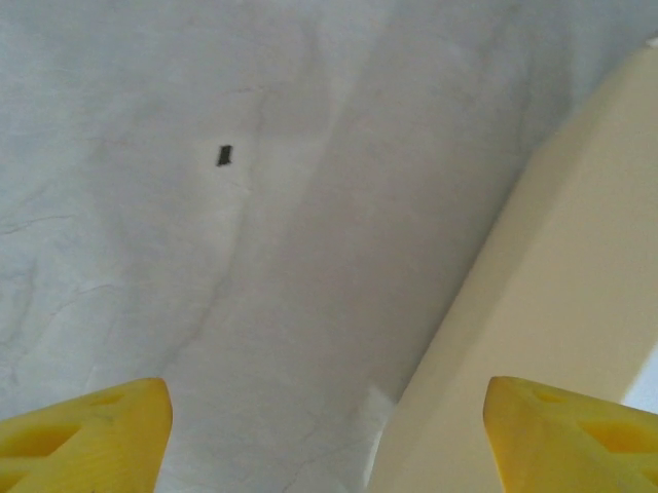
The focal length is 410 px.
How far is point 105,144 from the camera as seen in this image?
0.27 meters

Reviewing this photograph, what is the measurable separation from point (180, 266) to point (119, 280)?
0.145 ft

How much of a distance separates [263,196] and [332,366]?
124 millimetres

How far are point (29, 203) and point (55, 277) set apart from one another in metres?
0.05

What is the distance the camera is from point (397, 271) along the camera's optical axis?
0.882 ft

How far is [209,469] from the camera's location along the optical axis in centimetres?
28.4

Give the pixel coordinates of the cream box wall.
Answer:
(555, 288)

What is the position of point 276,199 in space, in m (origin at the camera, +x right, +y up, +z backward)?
(-0.031, 0.032, -0.269)

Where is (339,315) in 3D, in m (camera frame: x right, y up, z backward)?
(0.011, -0.046, -0.273)

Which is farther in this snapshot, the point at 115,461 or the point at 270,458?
the point at 270,458

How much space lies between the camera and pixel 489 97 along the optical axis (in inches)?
10.19

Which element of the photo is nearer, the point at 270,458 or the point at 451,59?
the point at 451,59

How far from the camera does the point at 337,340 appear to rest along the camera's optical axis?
27.4 centimetres

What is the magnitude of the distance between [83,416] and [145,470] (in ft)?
0.07

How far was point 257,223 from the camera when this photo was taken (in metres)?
0.27

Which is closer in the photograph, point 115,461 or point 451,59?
point 115,461

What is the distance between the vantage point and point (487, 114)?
0.852 ft

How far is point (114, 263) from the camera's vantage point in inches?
10.88
